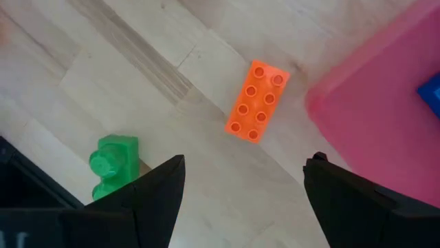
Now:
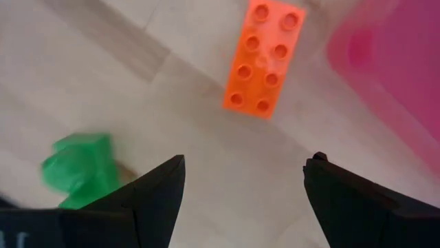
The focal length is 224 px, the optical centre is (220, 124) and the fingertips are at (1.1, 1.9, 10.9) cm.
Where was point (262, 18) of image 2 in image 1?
[259, 75]
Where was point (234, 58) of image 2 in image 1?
[237, 99]
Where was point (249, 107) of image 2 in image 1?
[244, 134]
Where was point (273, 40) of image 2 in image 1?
[265, 91]
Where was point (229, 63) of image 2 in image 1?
[233, 101]
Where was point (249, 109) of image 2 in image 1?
[243, 135]
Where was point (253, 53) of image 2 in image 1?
[250, 97]
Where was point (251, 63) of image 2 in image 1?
[248, 104]
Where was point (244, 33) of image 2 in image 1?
[246, 83]
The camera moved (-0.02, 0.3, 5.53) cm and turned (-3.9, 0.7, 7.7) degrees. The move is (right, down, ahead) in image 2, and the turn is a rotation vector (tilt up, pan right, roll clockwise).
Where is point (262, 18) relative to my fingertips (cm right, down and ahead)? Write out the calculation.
In image 1: (259, 75)
Lens distortion: small
Corrected for the turn = (259, 75) rotated by (3.9, -0.7, -7.7) degrees = (249, 54)
Shift in y = 54 - 18 = 36 px
Pixels from centre = 54 - 124 = -70 px
Depth = (focal length * move down - pixels from centre * move ahead) / shift = (224 * 0.3 - (-70) * 5.53) / 36 = (67.2 - (-387.1)) / 36 = 454.3 / 36 = 12.6 cm
Right of the camera = (x - centre x) * depth / focal length = (262 - 220) * 12.6 / 224 = 2.4 cm
Down from the camera = (y - centre y) * depth / focal length = (18 - 124) * 12.6 / 224 = -6.0 cm
Offset = (right, down, depth) - fingertips = (2.4, -6.0, 12.6) - (1.1, 1.9, 10.9) = (1.3, -7.9, 1.7) cm
Between the fingers? no
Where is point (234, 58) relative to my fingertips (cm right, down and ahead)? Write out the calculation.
In image 1: (237, 99)
Lens distortion: small
Corrected for the turn = (237, 99) rotated by (3.9, -0.7, -7.7) degrees = (230, 82)
Shift in y = 82 - 58 = 24 px
Pixels from centre = 82 - 124 = -42 px
Depth = (focal length * move down - pixels from centre * move ahead) / shift = (224 * 0.3 - (-42) * 5.53) / 24 = (67.2 - (-232.26)) / 24 = 299.46 / 24 = 12.5 cm
Right of the camera = (x - centre x) * depth / focal length = (234 - 220) * 12.5 / 224 = 0.8 cm
Down from the camera = (y - centre y) * depth / focal length = (58 - 124) * 12.5 / 224 = -3.7 cm
Offset = (right, down, depth) - fingertips = (0.8, -3.7, 12.5) - (1.1, 1.9, 10.9) = (-0.3, -5.6, 1.6) cm
Between the fingers? no
